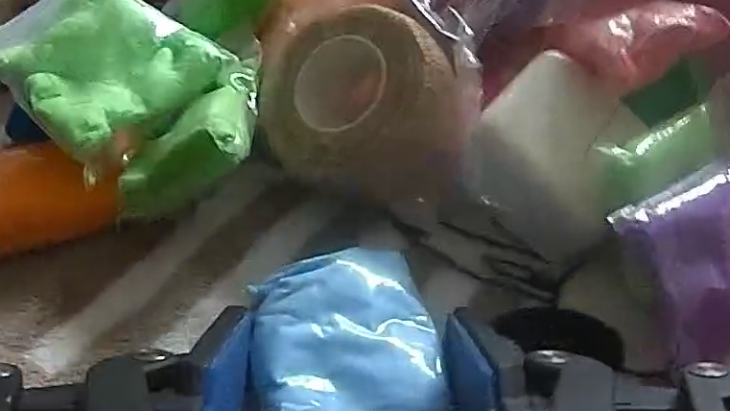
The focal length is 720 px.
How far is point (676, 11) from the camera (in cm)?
18.1
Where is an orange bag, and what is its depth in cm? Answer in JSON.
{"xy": [37, 202], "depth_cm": 18.1}
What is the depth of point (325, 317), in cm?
12.6
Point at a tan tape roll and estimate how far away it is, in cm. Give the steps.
Position in the image: (357, 102)
Opposite edges: (339, 189), (391, 8)
Apparent span = √((391 − 339)² + (189 − 8)²) = 188 px
Real span ≈ 5.0 cm
Distance from the camera = focal length × real span / apparent span = 720 × 5.0 / 188 = 19.1 cm
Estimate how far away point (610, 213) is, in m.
0.16
